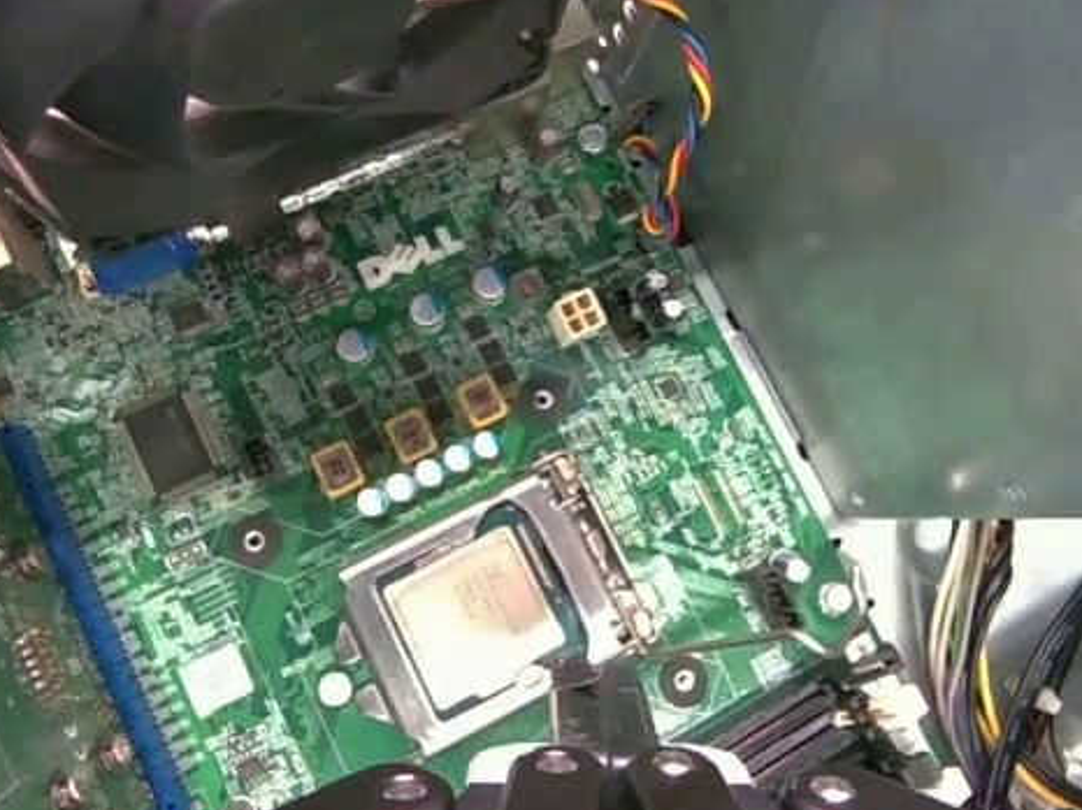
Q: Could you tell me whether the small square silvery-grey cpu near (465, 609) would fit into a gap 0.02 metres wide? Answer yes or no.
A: no
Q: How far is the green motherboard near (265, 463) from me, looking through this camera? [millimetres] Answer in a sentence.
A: From the viewpoint of this photo, the green motherboard near (265, 463) is 210 millimetres away.
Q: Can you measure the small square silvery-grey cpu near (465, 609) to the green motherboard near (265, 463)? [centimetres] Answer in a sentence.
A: Between the small square silvery-grey cpu near (465, 609) and the green motherboard near (265, 463), the distance is 5.7 centimetres.
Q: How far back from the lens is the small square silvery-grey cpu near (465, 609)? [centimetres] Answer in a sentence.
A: The distance between the lens and the small square silvery-grey cpu near (465, 609) is 20.9 centimetres.
